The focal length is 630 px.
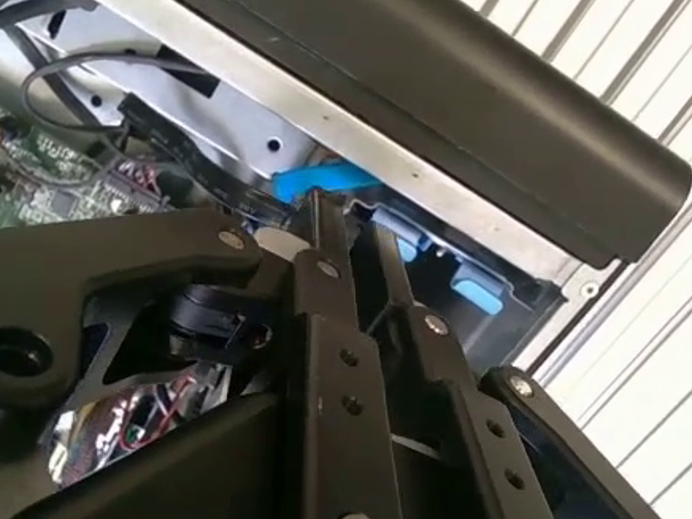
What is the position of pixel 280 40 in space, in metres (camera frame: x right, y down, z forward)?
(-0.017, -0.056, 0.159)

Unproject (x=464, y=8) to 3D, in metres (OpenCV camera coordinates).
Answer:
(0.030, -0.065, 0.163)

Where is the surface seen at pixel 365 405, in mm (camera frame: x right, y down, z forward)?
(3, 20, 85)

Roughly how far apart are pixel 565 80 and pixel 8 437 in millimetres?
156

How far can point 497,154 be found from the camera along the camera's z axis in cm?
16.8

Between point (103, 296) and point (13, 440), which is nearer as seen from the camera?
point (13, 440)

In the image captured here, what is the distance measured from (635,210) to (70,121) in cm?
27.6

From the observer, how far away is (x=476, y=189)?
0.564ft

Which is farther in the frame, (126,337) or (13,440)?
(126,337)

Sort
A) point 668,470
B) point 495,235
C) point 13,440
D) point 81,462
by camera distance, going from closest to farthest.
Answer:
point 13,440
point 495,235
point 81,462
point 668,470

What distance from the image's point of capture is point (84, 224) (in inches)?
3.67

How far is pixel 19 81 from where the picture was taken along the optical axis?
319 mm

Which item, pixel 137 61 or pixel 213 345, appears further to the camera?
pixel 137 61

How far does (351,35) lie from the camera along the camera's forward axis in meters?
0.16

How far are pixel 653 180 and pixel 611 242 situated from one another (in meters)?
0.02

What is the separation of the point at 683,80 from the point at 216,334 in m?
0.30

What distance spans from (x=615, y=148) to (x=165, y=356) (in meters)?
0.13

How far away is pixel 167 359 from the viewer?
10.9cm

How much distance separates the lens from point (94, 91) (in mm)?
321

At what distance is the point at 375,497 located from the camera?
0.07m

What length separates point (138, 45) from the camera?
0.23 m

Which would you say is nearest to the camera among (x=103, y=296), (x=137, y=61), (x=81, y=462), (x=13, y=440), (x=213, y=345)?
(x=13, y=440)

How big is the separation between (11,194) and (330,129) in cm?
23.8
